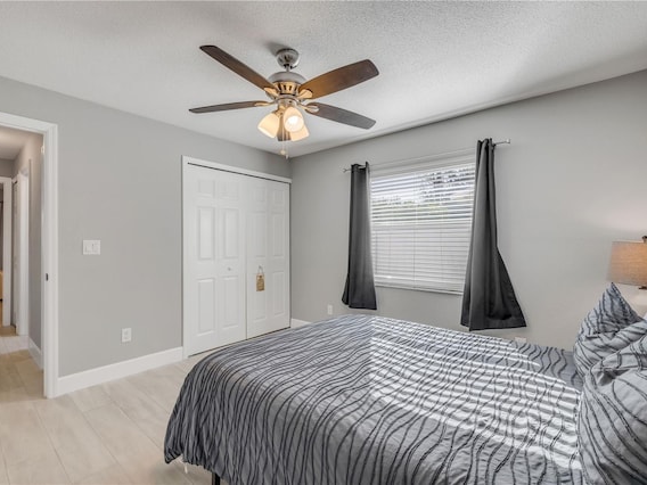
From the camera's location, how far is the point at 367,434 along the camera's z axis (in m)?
1.08

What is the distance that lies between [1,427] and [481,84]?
13.4 ft

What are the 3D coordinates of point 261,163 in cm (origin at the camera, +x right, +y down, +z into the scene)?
(-79, -101, 425)

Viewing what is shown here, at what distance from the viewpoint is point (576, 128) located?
2584 mm

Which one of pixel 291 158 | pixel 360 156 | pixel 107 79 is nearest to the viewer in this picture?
pixel 107 79

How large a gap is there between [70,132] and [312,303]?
307cm

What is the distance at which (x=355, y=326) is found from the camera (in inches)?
91.5

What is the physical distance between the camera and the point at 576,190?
259 cm

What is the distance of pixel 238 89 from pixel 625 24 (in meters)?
2.41

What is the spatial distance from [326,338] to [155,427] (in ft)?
4.29

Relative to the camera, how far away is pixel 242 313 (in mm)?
4049

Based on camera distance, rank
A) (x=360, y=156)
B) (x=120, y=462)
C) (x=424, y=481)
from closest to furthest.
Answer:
(x=424, y=481) → (x=120, y=462) → (x=360, y=156)

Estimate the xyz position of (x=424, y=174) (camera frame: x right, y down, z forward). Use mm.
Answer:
(1031, -694, 3436)

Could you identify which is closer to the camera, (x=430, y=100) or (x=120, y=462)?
(x=120, y=462)

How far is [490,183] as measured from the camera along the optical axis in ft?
9.46

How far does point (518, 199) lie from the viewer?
285 centimetres

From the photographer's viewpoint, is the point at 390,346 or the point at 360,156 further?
the point at 360,156

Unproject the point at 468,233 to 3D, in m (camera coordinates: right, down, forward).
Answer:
(1.36, -0.08, 3.14)

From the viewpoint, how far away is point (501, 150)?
9.61 ft

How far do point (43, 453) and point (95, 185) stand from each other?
6.49ft

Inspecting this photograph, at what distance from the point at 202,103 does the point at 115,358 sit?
2.37 metres

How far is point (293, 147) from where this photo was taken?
4.15 m

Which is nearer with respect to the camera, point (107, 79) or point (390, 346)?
point (390, 346)
